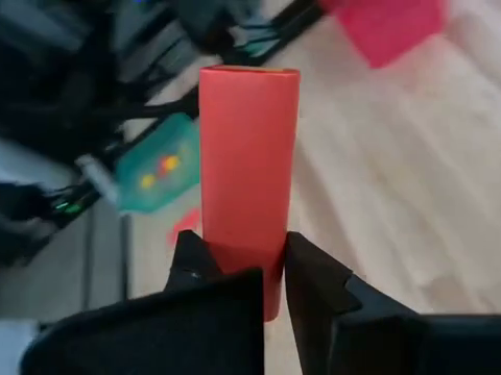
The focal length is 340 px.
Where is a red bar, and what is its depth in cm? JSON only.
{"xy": [247, 95], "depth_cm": 8.3}
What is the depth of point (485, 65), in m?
0.387
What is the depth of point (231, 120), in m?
0.086
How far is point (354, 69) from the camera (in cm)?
50.2
